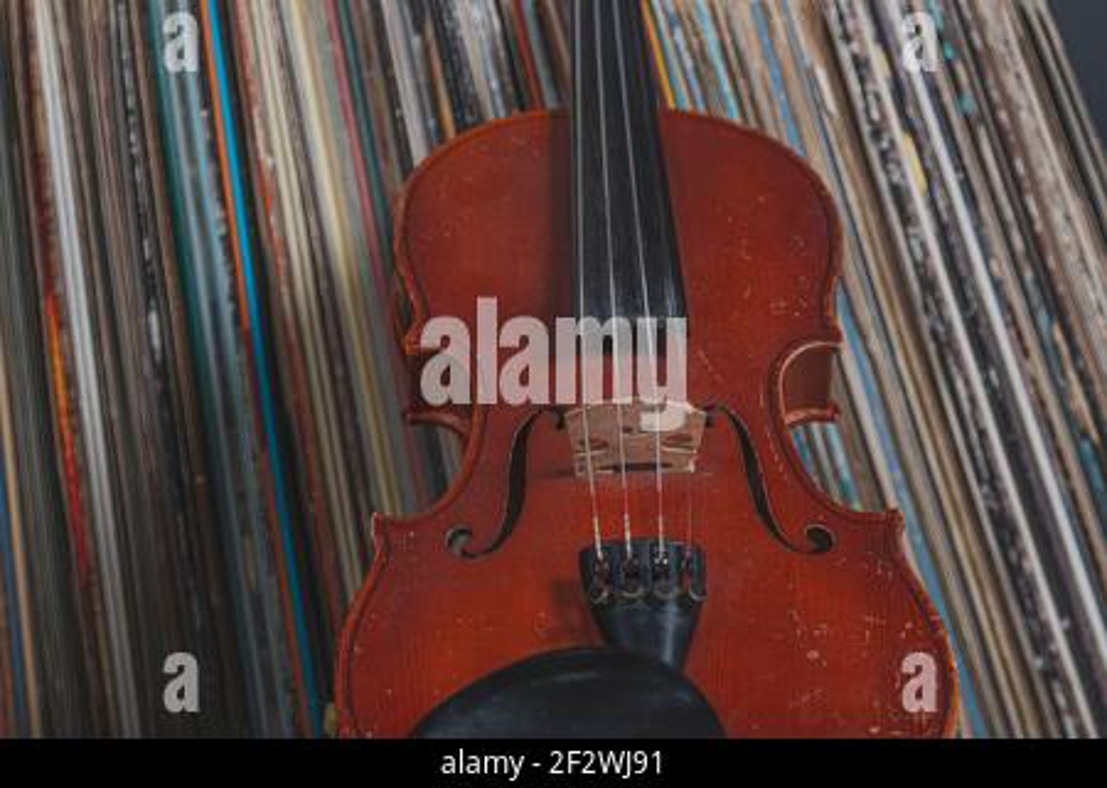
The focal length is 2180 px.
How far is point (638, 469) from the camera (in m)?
0.75
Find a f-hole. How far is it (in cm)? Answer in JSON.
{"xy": [512, 496], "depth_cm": 74.2}
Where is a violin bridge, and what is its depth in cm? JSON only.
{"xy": [635, 437], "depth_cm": 75.2}
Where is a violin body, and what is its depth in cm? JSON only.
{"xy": [731, 503], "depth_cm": 73.6}
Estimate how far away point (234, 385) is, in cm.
93.7
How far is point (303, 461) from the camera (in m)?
0.93
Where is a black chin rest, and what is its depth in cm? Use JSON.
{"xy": [576, 700], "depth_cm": 66.0}
